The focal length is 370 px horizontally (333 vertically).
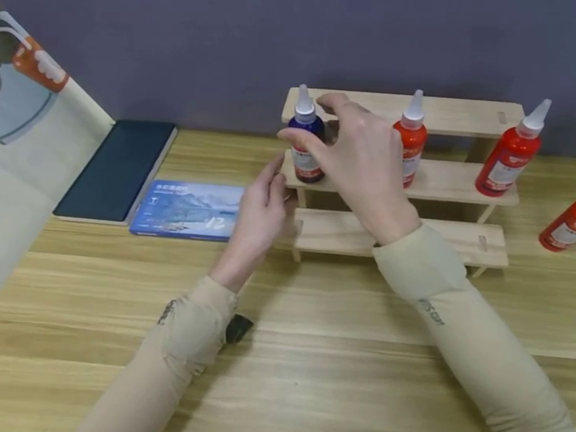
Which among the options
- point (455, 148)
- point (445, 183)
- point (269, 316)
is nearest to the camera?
point (445, 183)

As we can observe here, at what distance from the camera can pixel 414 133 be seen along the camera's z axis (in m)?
0.360

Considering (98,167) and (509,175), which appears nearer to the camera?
(509,175)

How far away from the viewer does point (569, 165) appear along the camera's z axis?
1.838 ft

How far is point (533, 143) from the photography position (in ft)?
1.101

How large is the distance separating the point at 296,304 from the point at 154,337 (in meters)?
0.172

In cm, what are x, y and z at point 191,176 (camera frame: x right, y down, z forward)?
(-15.2, -7.1, 61.0)

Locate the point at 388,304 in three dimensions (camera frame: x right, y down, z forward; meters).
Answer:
(0.130, 0.128, 0.468)

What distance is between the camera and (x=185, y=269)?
520 millimetres

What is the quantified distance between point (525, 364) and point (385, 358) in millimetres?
172

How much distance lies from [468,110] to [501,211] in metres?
0.196

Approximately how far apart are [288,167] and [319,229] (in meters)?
0.099

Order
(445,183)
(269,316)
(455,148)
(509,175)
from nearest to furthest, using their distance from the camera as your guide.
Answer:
1. (509,175)
2. (445,183)
3. (269,316)
4. (455,148)

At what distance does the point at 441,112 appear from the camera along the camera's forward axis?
0.429m

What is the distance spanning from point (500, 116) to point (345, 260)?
288 millimetres

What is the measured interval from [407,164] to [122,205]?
417 mm

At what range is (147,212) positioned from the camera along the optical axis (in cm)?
56.5

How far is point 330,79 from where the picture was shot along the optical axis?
17.76 inches

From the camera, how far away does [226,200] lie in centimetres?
56.8

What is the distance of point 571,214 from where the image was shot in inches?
16.61

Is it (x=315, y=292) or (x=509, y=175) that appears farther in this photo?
(x=315, y=292)

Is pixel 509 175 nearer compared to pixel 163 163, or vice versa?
pixel 509 175

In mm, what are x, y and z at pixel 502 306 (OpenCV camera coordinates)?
(273, 131, 443)
